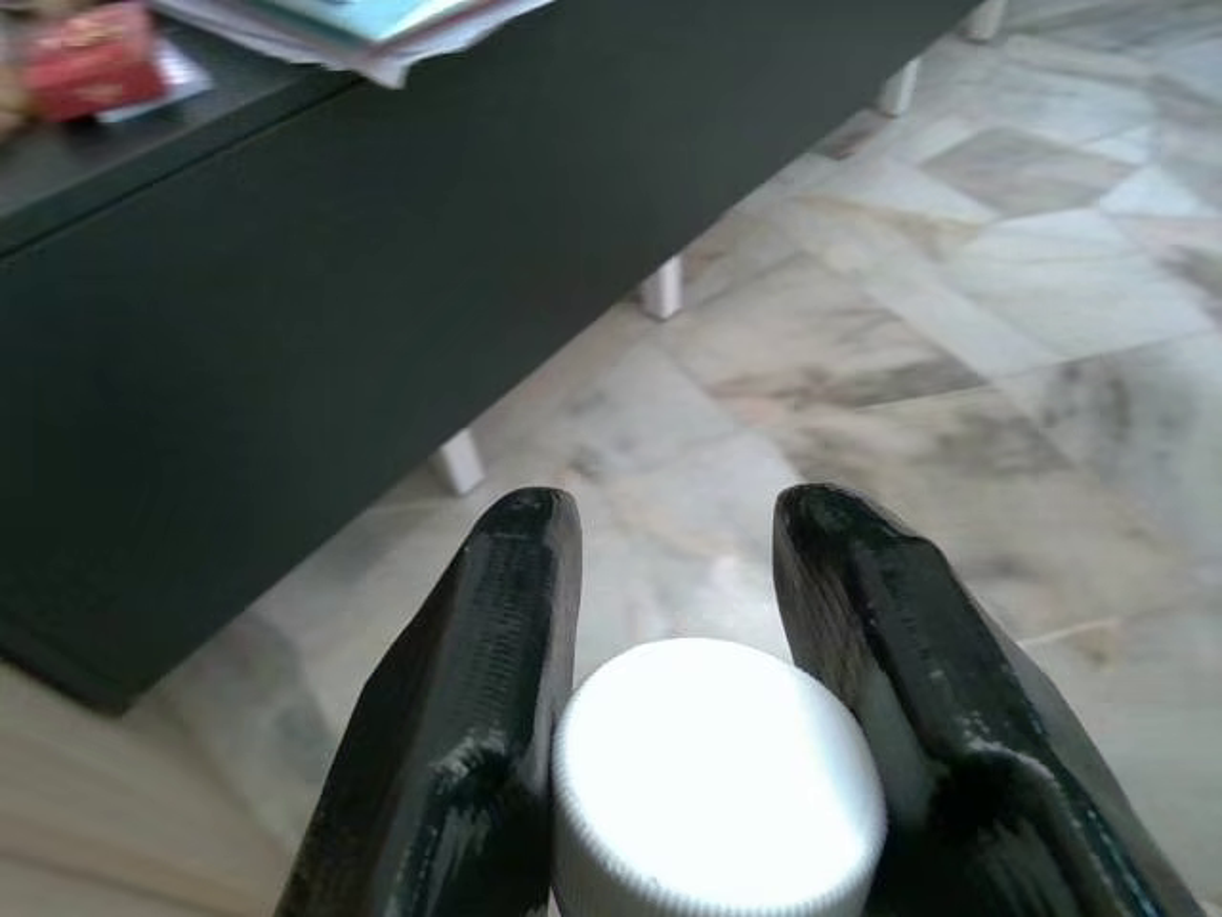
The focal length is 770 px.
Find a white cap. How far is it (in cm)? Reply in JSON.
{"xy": [716, 774], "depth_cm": 6.1}
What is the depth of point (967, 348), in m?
1.045
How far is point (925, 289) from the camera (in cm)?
112.2
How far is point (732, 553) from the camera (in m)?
0.873
